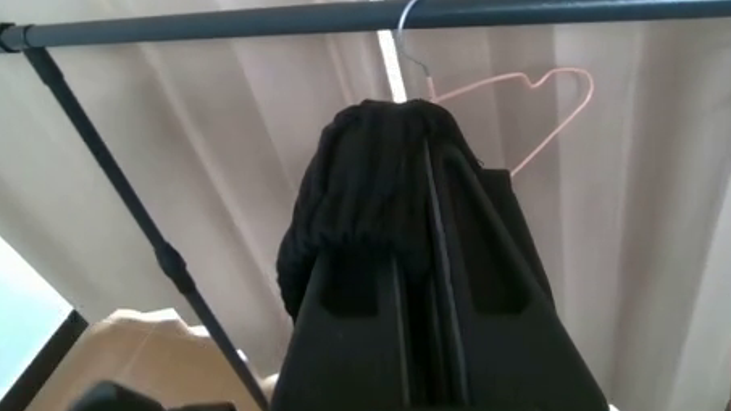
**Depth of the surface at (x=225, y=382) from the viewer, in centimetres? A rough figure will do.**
161

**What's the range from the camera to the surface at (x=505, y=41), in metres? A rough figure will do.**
0.60

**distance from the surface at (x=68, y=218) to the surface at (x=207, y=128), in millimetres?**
682

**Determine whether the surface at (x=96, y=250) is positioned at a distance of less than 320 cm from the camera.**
Yes.

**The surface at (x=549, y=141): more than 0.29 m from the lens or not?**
Yes.

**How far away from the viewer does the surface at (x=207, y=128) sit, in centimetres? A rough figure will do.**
88

